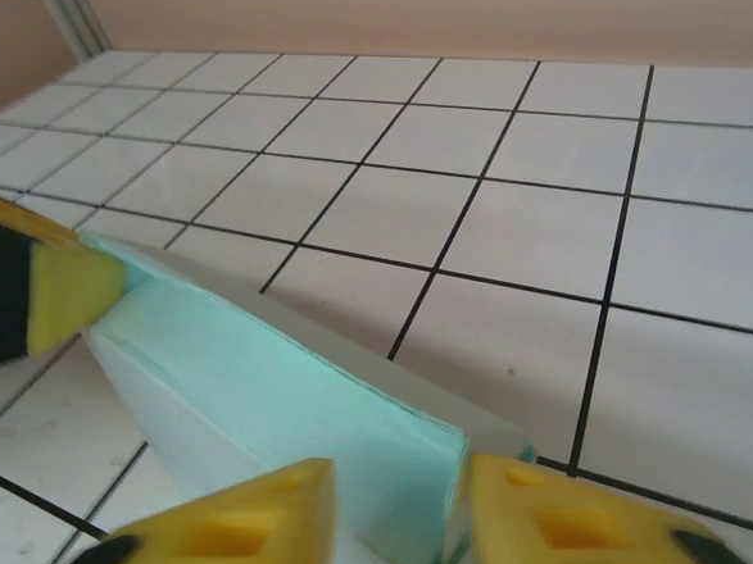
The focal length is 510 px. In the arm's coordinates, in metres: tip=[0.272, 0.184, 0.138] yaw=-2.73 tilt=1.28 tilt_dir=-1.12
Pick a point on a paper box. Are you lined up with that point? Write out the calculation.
Paper box: at (275, 394)
Spot straight below the gripper: (413, 523)
Offset right in the picture ≈ -0.035 m
Offset up in the picture ≈ 0.036 m
Picture right, in the arm's axes = (cos(yaw), sin(yaw)) = (cos(-2.73), sin(-2.73)) = (-0.916, -0.400)
Picture up, in the arm's axes = (-sin(yaw), cos(yaw)) = (0.400, -0.916)
Move = offset right × picture right + offset up × picture up = -0.035 × (-0.916, -0.400) + 0.036 × (0.400, -0.916) = (0.046, -0.019) m
Target = tip + move = (0.272, 0.184) + (0.046, -0.019) = (0.318, 0.165) m
Length of the move = √(0.046² + (-0.019)²) = 0.050 m
Lined up (within 0.02 m)? 0.050 ≥ 0.02, so no
